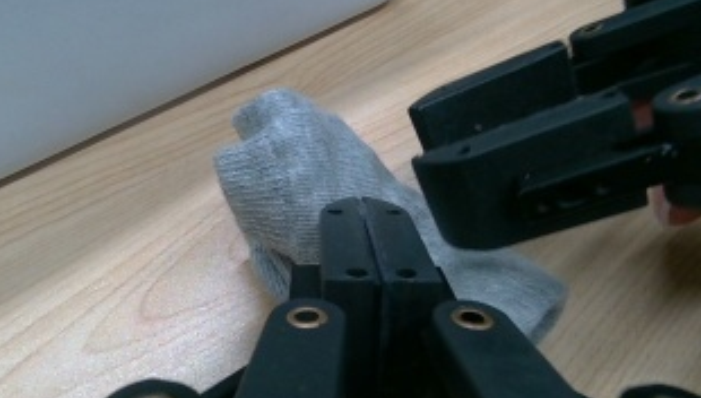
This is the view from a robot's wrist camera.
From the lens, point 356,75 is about 21.2 centimeters away.
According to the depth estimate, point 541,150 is 9.7 centimeters from the camera.
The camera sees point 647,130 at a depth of 9.5 centimeters.
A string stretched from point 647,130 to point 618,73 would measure 3.5 centimeters.
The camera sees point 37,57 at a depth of 13.4 centimeters.
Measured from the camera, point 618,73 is 12.3 centimeters away.
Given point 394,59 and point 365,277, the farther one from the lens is point 394,59.
